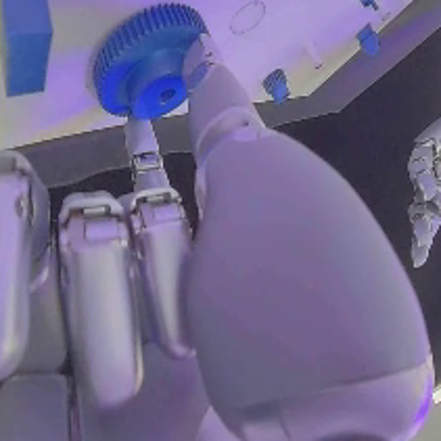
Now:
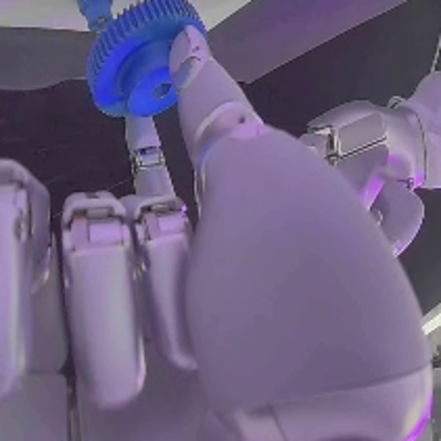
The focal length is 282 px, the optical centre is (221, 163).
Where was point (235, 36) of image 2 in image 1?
[338, 80]
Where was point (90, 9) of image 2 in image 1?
[275, 90]
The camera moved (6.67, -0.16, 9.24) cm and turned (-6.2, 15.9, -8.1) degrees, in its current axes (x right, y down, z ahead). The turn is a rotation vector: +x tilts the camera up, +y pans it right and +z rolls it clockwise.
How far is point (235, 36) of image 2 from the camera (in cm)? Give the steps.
In image 1: (338, 80)
Lens distortion: too large to triangulate
Depth ≈ 37.0 cm
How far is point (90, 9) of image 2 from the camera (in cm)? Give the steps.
In image 1: (275, 90)
Lens distortion: too large to triangulate
Depth ≈ 14.9 cm
